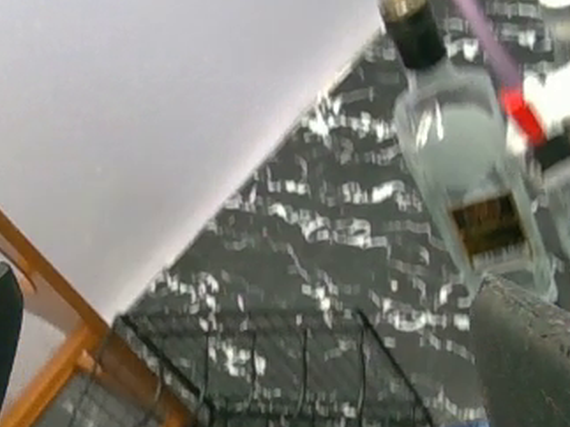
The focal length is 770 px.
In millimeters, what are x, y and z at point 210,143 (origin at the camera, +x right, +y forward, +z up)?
(-85, 865, 79)

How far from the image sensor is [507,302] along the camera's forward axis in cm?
13.0

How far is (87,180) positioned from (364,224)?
0.933ft

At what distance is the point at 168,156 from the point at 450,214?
1.299 ft

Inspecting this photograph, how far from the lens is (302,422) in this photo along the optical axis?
61.7 centimetres

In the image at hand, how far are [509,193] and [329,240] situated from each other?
0.262 meters

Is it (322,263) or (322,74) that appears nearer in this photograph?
(322,263)

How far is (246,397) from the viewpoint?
2.166ft

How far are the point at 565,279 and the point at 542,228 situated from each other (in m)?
0.061

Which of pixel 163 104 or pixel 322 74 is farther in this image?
pixel 322 74

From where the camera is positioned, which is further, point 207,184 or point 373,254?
point 207,184

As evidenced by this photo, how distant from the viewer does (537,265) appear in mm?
566

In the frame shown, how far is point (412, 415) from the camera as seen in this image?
581 mm

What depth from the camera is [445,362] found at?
600mm

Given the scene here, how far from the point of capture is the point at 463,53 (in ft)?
2.829

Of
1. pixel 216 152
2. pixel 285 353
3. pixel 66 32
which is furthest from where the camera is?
pixel 216 152

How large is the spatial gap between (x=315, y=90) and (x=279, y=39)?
0.264 ft

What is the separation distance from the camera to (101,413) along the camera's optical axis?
0.718m

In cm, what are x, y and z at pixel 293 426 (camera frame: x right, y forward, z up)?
(0.6, 61.8, -17.0)

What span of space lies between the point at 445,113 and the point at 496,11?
1.552 ft

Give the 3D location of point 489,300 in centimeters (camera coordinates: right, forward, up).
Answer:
(3.7, 14.0, -1.6)

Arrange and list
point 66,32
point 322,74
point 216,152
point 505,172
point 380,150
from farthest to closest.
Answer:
point 322,74, point 216,152, point 380,150, point 66,32, point 505,172

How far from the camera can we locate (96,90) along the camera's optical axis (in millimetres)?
760
